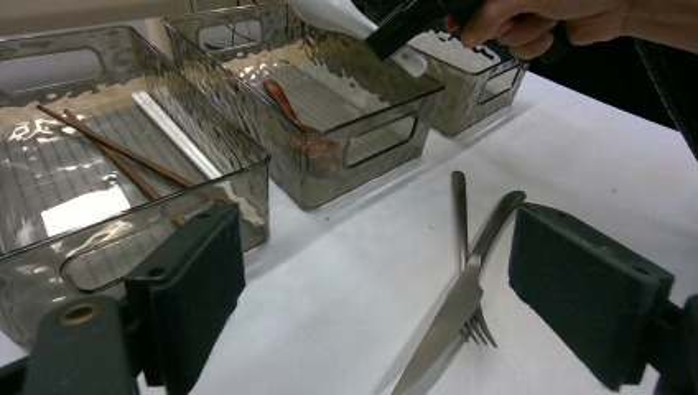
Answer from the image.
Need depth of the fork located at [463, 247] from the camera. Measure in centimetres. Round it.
roughly 28 cm
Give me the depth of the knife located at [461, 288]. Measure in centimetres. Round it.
roughly 24 cm
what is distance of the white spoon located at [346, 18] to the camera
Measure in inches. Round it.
roughly 11 in
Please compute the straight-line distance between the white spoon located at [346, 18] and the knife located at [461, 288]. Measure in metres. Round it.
roughly 0.23 m
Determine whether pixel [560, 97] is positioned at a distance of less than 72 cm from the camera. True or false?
true
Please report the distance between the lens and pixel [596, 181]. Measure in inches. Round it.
roughly 15 in
